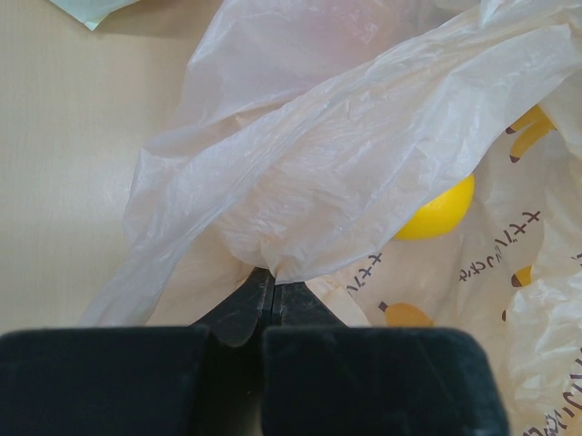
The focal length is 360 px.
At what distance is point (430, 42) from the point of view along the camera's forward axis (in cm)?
13.3

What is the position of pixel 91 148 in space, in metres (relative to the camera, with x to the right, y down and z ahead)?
(-0.123, -0.045, 0.215)

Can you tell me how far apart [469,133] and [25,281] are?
0.807ft

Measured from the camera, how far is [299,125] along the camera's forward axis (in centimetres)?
12.3

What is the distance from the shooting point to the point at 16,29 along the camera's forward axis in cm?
20.6

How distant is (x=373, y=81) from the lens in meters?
0.127

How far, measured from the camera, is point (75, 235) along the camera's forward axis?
213 mm

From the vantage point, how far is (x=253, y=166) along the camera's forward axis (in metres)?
0.124

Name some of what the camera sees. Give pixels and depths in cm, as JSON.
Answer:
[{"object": "bag", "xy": [346, 163], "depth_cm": 12.3}]

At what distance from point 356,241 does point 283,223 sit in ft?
0.085

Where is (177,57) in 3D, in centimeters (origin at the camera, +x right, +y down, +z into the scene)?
(-7.4, -10.6, 22.6)

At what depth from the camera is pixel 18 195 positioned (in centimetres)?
20.6

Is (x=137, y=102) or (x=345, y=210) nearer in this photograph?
(x=345, y=210)

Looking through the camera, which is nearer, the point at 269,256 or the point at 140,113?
the point at 269,256

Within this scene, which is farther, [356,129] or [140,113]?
[140,113]

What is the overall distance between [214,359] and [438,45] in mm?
139

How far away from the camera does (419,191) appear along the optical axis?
12.7 cm
